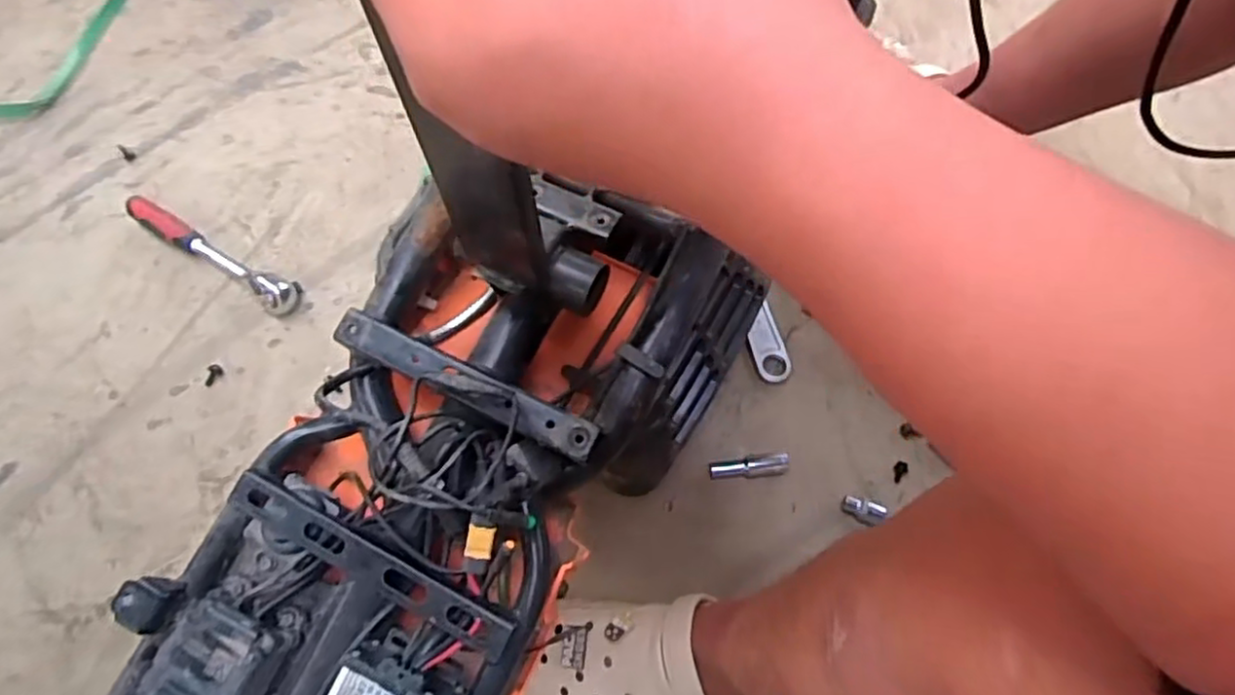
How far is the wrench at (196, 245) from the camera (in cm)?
80.7
